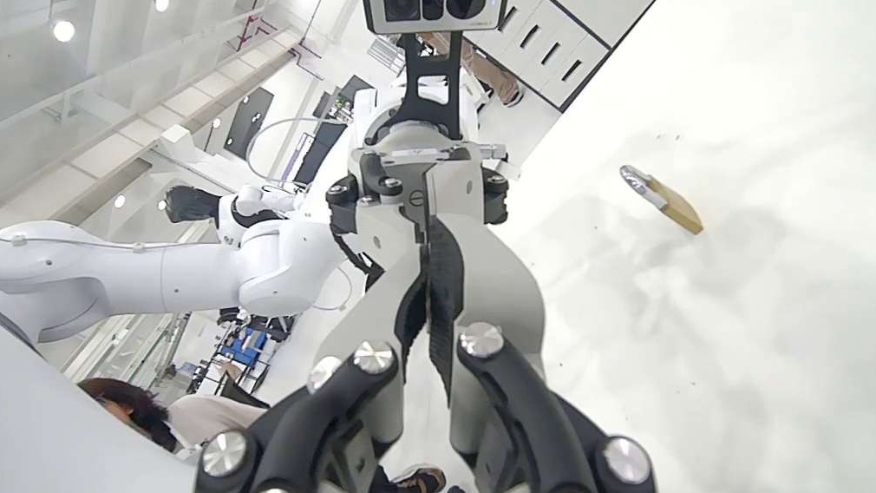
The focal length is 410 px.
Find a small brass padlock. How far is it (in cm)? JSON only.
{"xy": [667, 200], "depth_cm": 27.6}
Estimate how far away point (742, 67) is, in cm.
30.5
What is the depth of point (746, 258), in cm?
24.0
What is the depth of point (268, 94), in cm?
620.1
